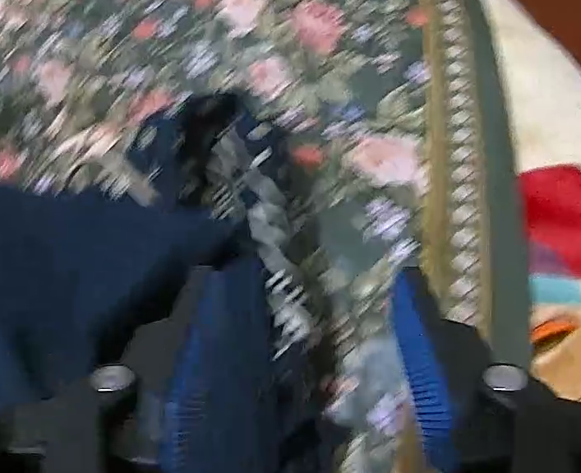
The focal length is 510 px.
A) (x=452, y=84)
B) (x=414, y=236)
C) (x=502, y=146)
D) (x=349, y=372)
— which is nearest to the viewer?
(x=349, y=372)

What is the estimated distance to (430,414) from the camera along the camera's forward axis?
8.4 cm

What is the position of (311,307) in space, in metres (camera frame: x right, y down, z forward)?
(0.012, 0.040, 0.285)

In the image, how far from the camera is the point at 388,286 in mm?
279

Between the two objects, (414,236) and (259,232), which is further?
(414,236)

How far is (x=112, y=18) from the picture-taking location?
51.5cm

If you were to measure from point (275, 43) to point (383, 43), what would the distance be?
0.094m

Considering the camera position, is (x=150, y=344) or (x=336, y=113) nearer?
(x=150, y=344)

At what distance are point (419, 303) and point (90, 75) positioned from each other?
0.491 m

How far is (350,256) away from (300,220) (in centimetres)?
3.9

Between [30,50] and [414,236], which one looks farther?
[30,50]

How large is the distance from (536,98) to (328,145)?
0.580 ft

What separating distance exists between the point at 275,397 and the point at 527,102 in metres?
0.295

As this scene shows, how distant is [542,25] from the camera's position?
1067mm

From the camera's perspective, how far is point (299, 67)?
41.6cm

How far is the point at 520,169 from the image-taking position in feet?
1.080

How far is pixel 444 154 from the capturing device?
34.4cm

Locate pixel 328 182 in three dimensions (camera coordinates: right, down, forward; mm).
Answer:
(24, -35, 323)

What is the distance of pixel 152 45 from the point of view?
0.449 meters

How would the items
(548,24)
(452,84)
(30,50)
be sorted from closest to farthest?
(452,84) → (30,50) → (548,24)

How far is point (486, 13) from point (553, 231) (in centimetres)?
23.4

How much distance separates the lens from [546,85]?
1.217 ft

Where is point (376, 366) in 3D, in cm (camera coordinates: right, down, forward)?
(4.4, 6.9, 25.8)
